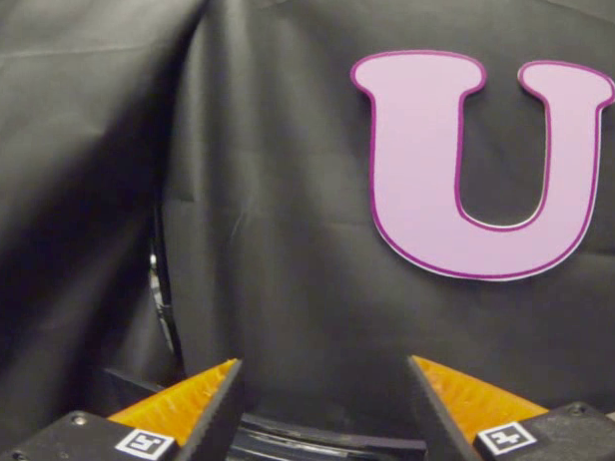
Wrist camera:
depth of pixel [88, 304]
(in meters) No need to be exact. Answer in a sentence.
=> In this image, the depth of pixel [88, 304] is roughly 0.33 m.
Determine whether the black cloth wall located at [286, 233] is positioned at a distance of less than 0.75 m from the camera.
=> Yes.
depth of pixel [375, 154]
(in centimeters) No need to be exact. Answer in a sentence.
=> Pixel [375, 154] is at a depth of 33 cm.
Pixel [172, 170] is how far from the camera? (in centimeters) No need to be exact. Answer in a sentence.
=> Looking through the camera, pixel [172, 170] is about 39 cm away.
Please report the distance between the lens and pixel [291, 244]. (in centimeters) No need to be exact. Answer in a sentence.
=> From the lens, pixel [291, 244] is about 38 cm away.
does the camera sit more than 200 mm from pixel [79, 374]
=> Yes.
